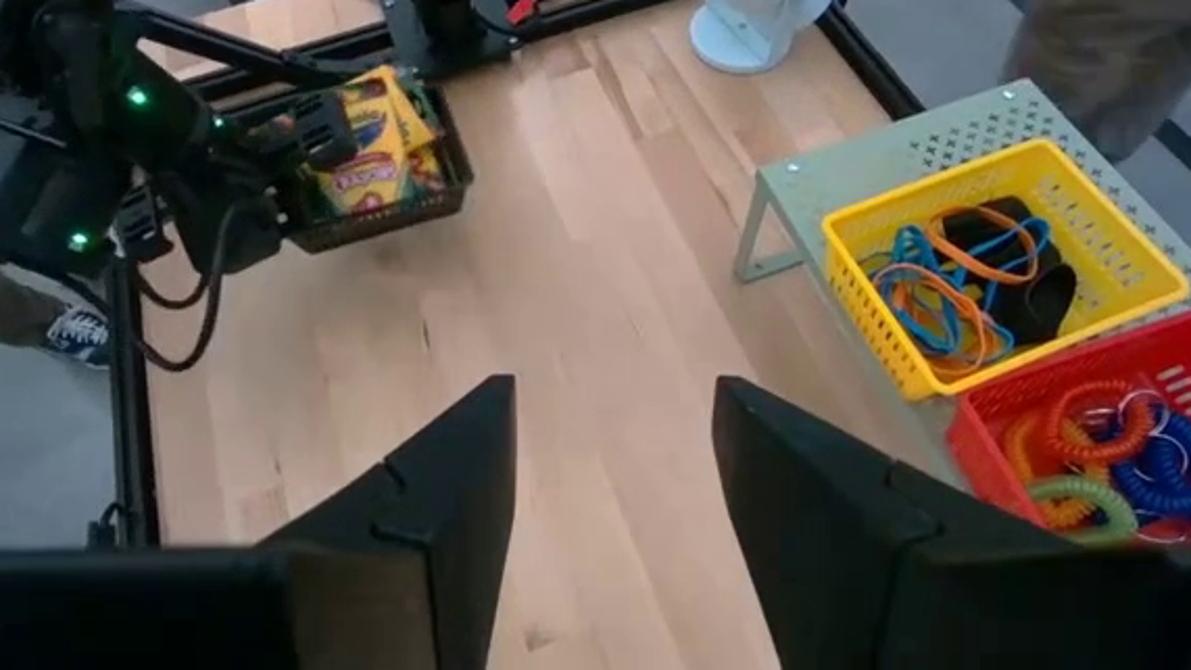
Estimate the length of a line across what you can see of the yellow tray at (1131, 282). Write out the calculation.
Actual size ≈ 15.9 cm
Opposite edges: (853, 320), (1119, 209)
Size in pixels = √((1119 - 853)² + (320 - 209)²) = 288 px
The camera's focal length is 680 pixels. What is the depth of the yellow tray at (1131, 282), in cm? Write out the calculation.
Distance from the camera = focal length · actual size / size in pixels = 680 · 15.9 / 288 = 37.5 cm
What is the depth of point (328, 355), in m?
0.566
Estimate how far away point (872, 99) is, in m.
0.661
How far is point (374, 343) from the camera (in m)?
0.570
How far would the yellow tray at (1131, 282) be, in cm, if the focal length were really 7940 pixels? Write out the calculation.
Distance from the camera = focal length · actual size / size in pixels = 7940 · 15.9 / 288 = 438.4 cm
